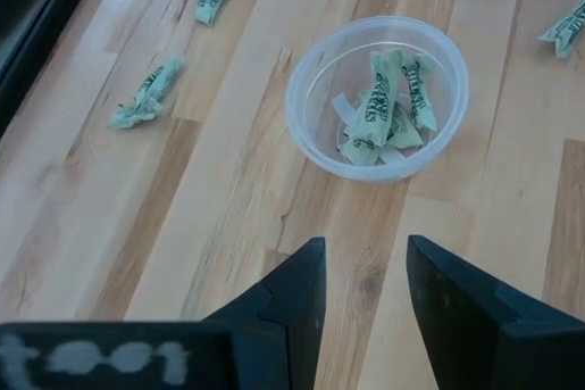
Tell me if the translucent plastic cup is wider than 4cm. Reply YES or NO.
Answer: YES
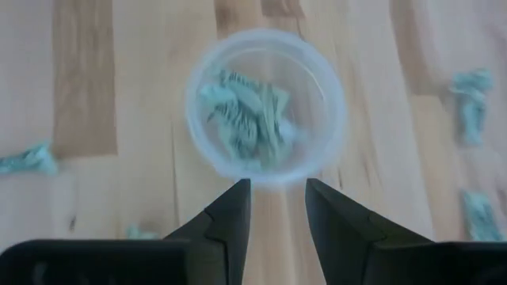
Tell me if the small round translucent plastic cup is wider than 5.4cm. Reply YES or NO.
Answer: YES
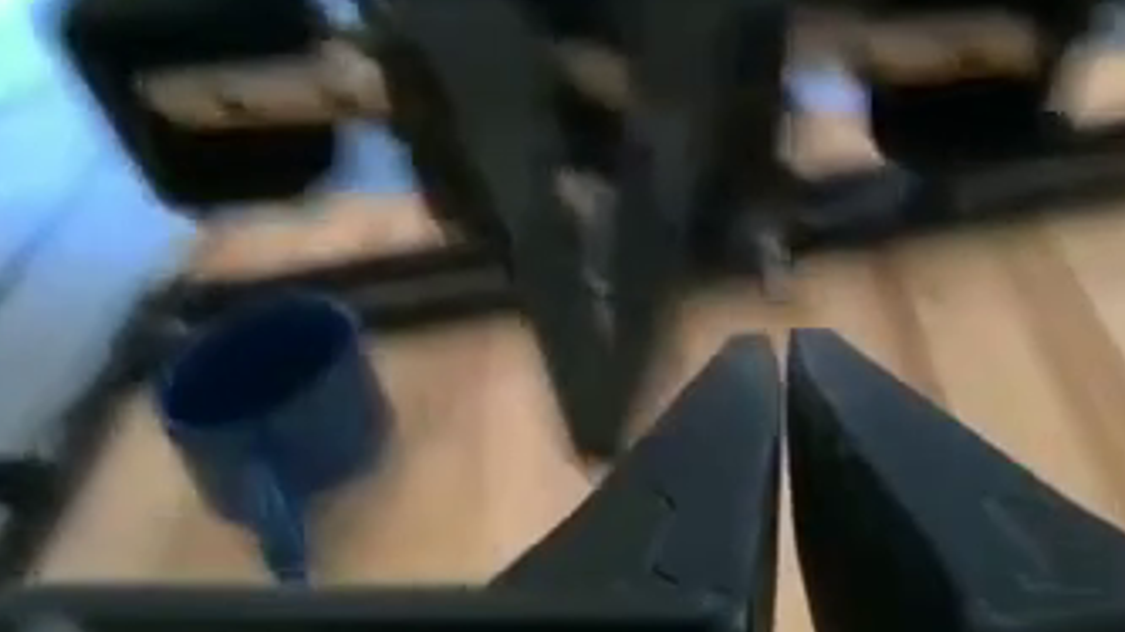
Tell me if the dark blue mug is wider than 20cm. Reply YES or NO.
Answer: NO
